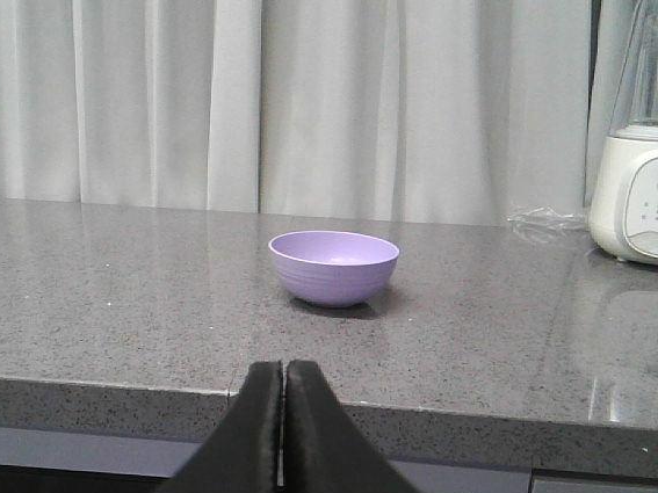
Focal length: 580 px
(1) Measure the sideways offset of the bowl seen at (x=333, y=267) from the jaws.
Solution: 0.047 m right
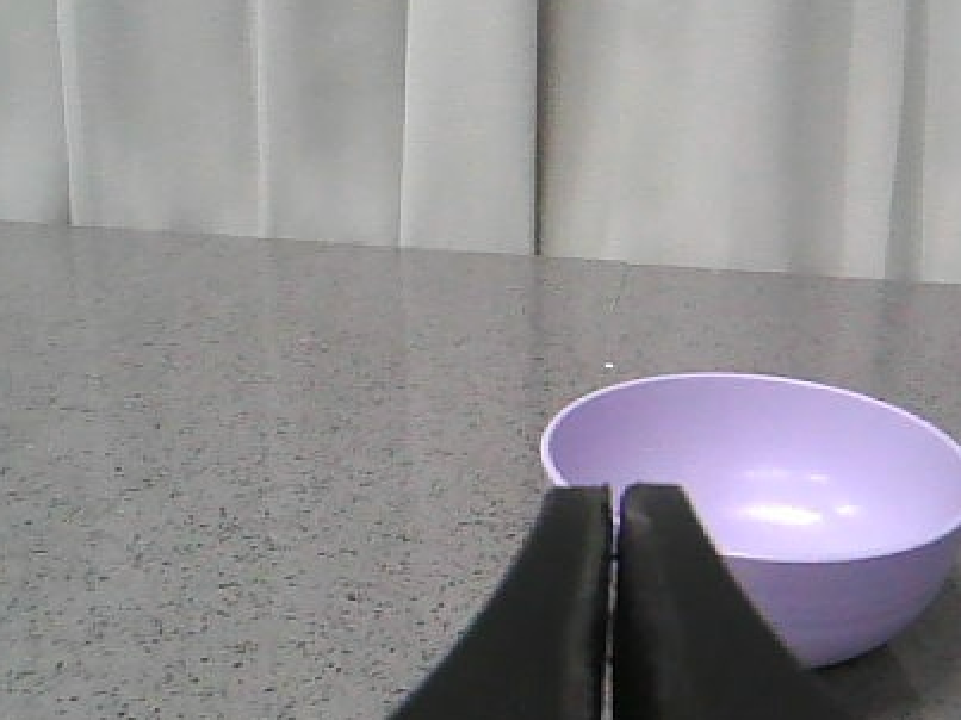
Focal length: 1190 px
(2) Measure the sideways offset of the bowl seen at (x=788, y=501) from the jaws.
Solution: 0.061 m right
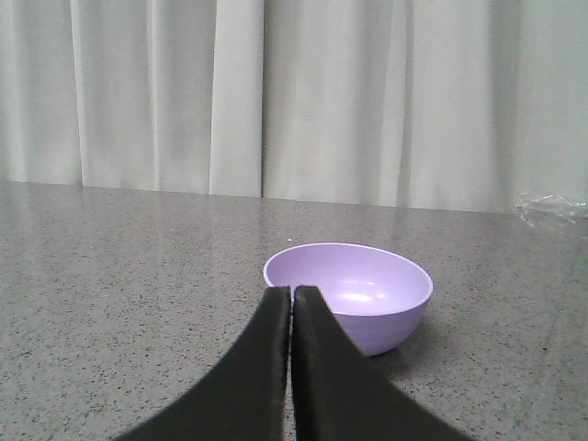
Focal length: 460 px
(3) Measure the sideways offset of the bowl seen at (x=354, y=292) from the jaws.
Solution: 0.057 m right
